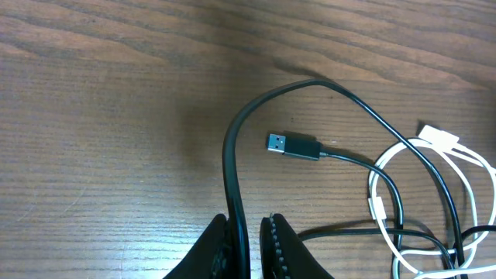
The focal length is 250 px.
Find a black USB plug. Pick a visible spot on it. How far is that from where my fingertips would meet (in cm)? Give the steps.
Where the fingertips would meet: at (247, 228), depth ≈ 9.5 cm
Black USB plug: at (293, 145), depth ≈ 18.8 cm
Ahead = object depth - fingertip depth = 18.8 - 9.5 = 9.3 cm
Right of the fingertips ≈ 3.3 cm
Down from the fingertips ≈ -3.0 cm
Total distance = sqrt(ahead^2 + right^2 + down^2) = sqrt(9.3^2 + 3.3^2 + (-3.0)^2) = 10.3 cm
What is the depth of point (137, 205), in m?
0.168
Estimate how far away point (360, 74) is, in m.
0.209
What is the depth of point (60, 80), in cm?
16.5
